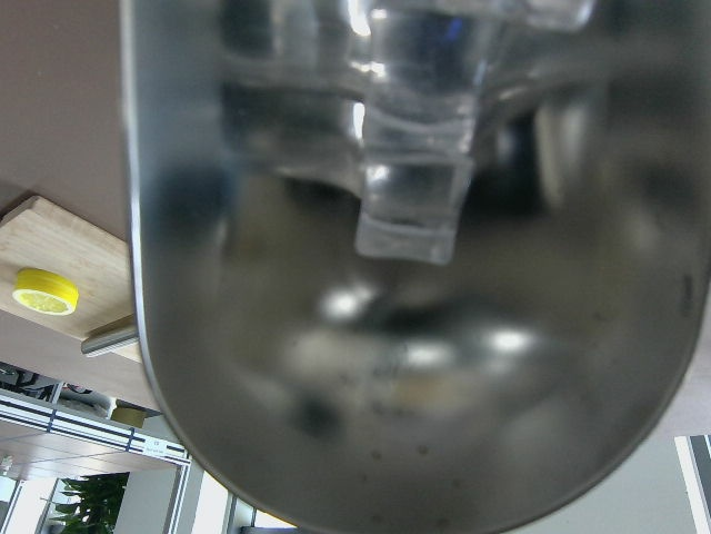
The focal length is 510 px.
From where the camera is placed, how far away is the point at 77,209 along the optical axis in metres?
0.45

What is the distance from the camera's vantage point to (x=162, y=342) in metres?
0.20

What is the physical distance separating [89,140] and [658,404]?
391 mm

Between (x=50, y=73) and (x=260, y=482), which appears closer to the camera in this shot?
(x=260, y=482)

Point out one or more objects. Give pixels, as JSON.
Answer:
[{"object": "scoop", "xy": [411, 367]}]

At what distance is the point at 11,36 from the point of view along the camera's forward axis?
0.30m

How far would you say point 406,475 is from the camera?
215 millimetres

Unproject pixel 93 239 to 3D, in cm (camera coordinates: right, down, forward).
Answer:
(-23.8, -2.3, 46.5)

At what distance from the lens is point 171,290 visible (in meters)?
0.21

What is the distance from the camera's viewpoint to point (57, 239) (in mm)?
461

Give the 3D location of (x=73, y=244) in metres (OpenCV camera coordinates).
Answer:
(-0.258, -0.019, 0.467)

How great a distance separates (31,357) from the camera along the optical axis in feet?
2.59

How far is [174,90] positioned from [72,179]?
24.8cm

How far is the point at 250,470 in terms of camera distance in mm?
200

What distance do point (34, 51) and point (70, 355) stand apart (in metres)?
0.58

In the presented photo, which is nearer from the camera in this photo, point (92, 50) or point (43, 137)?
point (92, 50)

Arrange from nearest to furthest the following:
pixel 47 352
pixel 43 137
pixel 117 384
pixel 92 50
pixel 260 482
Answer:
pixel 260 482
pixel 92 50
pixel 43 137
pixel 47 352
pixel 117 384

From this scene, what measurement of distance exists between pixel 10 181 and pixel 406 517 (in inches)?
16.17
